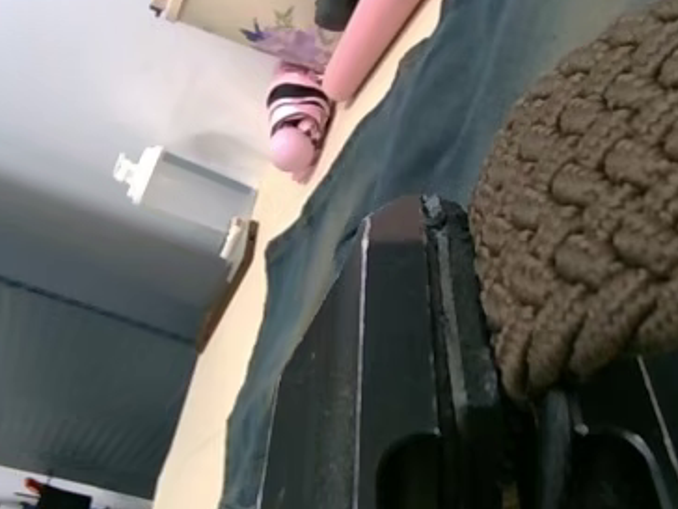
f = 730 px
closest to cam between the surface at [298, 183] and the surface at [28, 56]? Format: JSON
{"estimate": "surface at [298, 183]"}
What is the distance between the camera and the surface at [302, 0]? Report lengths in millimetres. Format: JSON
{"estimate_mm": 705}
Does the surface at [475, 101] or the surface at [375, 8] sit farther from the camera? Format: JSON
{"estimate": "surface at [375, 8]"}
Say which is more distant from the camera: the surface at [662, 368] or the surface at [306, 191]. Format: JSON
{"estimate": "surface at [306, 191]"}
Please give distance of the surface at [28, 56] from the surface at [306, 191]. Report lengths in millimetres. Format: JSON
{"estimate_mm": 415}
